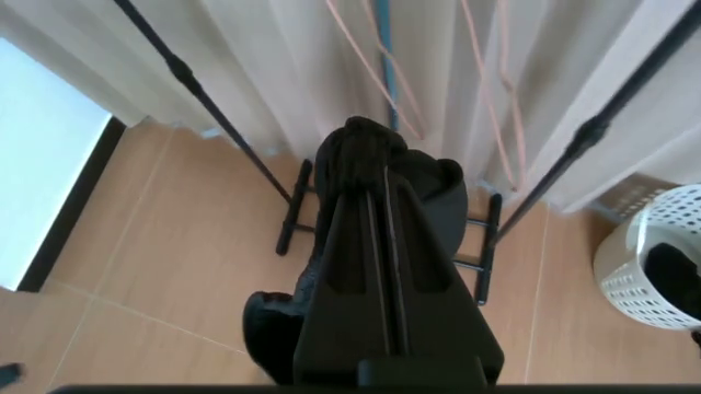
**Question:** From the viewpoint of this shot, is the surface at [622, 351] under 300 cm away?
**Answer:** Yes.

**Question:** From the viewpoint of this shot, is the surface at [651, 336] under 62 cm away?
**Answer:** No.

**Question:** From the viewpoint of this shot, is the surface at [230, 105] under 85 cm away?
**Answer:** No.

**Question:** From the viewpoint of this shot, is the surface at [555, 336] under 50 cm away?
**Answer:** No.

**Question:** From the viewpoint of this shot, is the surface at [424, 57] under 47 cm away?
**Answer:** No.

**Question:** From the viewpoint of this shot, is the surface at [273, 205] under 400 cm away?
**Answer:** Yes.

